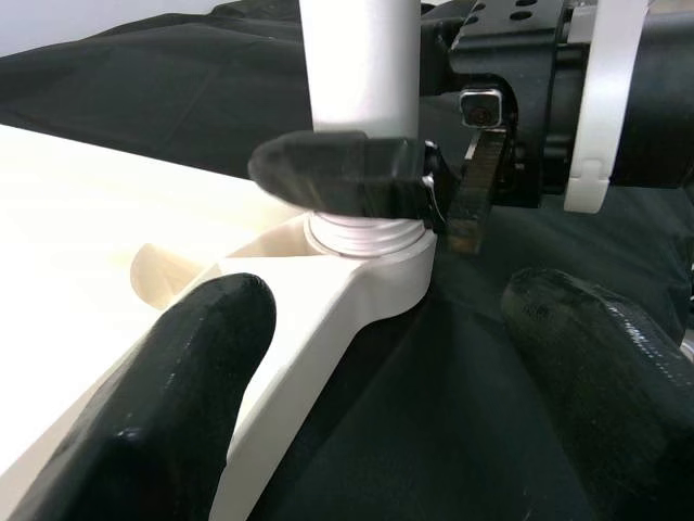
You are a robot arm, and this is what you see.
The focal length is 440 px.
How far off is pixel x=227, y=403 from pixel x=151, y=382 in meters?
0.017

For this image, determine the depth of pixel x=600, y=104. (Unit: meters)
0.112

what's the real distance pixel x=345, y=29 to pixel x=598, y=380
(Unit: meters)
0.131

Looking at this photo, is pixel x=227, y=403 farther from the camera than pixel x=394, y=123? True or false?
false

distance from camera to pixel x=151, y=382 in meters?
0.060

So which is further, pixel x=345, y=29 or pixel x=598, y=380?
pixel x=345, y=29

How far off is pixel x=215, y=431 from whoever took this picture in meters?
0.069

